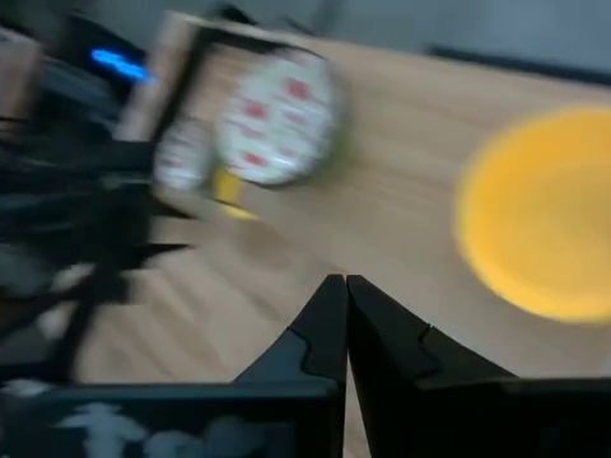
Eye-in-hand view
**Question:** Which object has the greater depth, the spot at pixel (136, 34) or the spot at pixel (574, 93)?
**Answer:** the spot at pixel (136, 34)

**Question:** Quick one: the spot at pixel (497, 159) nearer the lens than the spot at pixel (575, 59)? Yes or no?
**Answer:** yes

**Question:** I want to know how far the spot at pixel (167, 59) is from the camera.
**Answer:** 85.0 cm

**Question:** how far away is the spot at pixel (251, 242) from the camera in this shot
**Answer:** 62.9 cm

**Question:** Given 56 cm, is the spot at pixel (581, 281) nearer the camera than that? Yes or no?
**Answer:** yes

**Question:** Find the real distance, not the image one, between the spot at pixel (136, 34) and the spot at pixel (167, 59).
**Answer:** 219.9 cm

